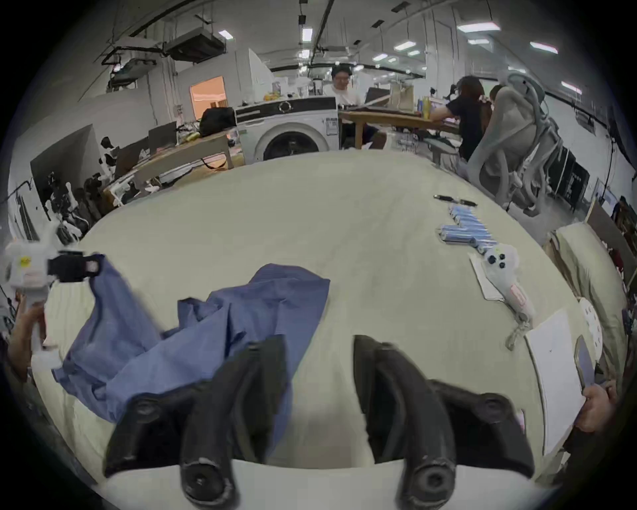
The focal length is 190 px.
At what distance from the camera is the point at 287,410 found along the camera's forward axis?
136mm

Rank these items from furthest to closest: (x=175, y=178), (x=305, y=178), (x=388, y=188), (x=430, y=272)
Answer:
(x=175, y=178) > (x=305, y=178) > (x=388, y=188) > (x=430, y=272)

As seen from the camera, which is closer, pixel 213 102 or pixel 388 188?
pixel 388 188

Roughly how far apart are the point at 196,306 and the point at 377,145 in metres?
1.988

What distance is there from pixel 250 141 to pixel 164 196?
1.879 ft

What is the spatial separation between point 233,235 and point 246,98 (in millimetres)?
5958

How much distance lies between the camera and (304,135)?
0.946 meters

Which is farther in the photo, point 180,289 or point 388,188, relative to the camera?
point 388,188

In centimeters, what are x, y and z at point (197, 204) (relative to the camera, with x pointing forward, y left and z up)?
(48.0, 36.5, 15.4)

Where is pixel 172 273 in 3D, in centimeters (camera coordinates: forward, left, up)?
(27.4, 26.3, -3.2)

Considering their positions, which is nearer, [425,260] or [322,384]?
[322,384]

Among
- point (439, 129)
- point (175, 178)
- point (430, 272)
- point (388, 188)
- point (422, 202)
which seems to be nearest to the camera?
point (430, 272)

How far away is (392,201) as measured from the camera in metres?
0.386

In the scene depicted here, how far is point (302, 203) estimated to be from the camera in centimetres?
40.1

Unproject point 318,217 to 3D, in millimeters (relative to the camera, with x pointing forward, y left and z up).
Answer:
(353, -1, 72)

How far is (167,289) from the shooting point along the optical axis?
24.8cm

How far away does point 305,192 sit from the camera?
44.4 cm

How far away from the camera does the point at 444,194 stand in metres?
0.415

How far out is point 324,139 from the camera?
0.965m

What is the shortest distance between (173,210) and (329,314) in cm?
58.8

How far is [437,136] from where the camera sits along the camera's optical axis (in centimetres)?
270.5

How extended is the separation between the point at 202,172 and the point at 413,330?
1698 millimetres

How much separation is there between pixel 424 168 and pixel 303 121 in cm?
69.7
